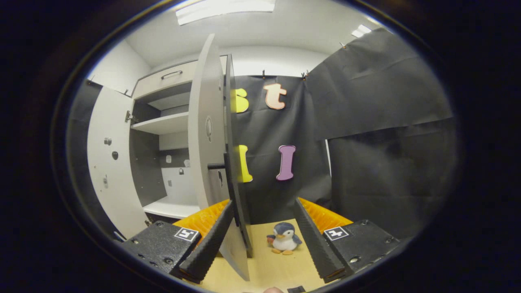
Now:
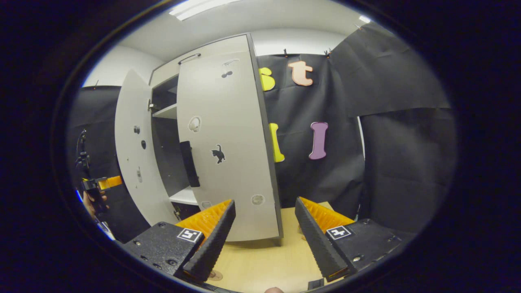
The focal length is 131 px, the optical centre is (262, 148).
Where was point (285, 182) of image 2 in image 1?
[252, 201]
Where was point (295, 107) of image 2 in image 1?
[265, 129]
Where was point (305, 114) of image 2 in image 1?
[274, 137]
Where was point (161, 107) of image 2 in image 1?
[140, 120]
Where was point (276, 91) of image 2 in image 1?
[249, 113]
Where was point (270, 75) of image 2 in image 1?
[245, 96]
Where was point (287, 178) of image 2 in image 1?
[254, 198]
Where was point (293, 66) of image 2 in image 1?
[268, 88]
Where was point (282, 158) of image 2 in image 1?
[250, 179]
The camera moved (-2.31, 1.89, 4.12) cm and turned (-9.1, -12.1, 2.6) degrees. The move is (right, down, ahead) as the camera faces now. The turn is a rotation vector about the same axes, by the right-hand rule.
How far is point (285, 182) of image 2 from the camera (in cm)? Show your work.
Same point in image 1: (252, 201)
Lens distortion: too large to triangulate
Estimated depth ≈ 95.0 cm
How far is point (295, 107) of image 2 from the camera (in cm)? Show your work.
Same point in image 1: (265, 129)
Lens distortion: too large to triangulate
Estimated depth ≈ 86.6 cm
